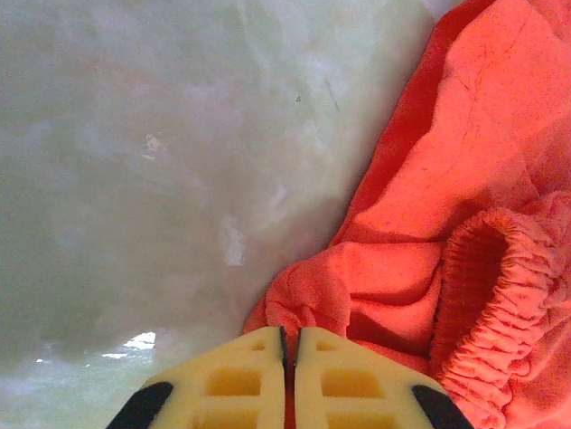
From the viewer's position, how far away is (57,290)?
0.254 ft

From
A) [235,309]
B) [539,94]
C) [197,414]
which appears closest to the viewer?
[197,414]

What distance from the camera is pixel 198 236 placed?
0.307 feet

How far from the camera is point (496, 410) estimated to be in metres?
0.122

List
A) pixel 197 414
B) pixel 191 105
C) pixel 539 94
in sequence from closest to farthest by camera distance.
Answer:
pixel 197 414 < pixel 191 105 < pixel 539 94

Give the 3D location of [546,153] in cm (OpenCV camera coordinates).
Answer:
(10.8, -2.5, 14.5)

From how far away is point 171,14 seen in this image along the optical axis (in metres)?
0.074

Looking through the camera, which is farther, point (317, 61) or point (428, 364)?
point (428, 364)

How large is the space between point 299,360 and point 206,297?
3.9 centimetres

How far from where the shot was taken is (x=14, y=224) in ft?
0.227

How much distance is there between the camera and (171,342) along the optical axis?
98 millimetres

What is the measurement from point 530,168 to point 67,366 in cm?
17.2

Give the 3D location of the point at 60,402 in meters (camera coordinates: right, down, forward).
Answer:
(-0.054, 0.045, 0.085)

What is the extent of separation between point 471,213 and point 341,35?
0.078 m

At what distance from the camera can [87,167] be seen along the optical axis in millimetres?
74

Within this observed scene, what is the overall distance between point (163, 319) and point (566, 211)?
0.512ft

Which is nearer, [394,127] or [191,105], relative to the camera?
[191,105]

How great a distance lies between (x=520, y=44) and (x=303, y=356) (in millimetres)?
124

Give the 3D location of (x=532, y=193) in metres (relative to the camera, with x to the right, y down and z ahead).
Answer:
(0.103, -0.009, 0.146)

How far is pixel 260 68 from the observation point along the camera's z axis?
9.0 cm

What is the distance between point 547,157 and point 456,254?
0.215ft

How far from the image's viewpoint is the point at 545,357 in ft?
0.428

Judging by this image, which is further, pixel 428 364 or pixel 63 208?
pixel 428 364
